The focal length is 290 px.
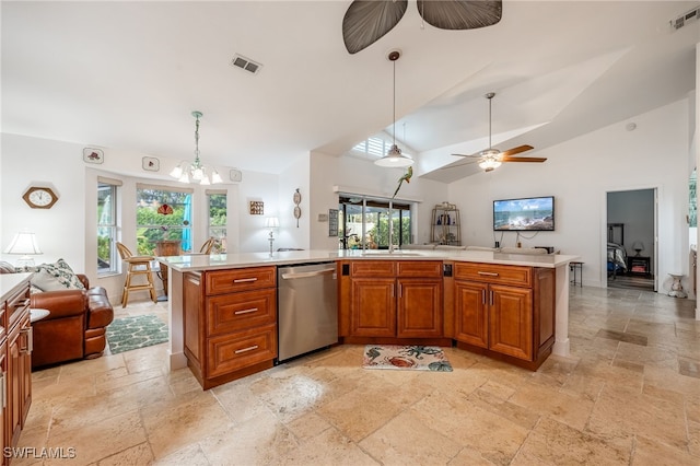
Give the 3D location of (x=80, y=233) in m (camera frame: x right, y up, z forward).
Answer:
(-3.76, -0.01, 3.98)

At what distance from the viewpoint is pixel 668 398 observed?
1.91 metres

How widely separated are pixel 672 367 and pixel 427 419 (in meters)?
2.30

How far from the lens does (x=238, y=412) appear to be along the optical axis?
5.81 feet

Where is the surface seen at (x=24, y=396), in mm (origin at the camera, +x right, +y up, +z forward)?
(-1731, -870, 1518)

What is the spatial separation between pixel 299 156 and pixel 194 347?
3.86m

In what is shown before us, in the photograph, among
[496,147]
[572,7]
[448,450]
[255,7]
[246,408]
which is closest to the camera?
[448,450]

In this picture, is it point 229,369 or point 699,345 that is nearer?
point 229,369

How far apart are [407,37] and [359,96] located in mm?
1010

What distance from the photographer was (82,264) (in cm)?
399

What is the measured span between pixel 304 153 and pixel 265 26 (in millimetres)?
2659

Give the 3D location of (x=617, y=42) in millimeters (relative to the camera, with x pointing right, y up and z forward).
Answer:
(3198, 2282, 3410)

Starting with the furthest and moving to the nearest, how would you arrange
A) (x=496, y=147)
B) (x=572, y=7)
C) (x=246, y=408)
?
(x=496, y=147), (x=572, y=7), (x=246, y=408)

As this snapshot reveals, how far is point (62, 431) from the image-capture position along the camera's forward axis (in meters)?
1.60

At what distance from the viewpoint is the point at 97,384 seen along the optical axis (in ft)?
6.97

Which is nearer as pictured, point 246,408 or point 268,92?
point 246,408

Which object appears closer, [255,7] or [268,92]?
[255,7]

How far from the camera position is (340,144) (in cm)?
496

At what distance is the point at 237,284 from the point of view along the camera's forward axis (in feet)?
6.98

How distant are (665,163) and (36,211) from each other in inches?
395

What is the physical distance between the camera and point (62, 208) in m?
3.85

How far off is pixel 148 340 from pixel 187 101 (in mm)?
2687

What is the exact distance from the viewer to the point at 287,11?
2.38 meters
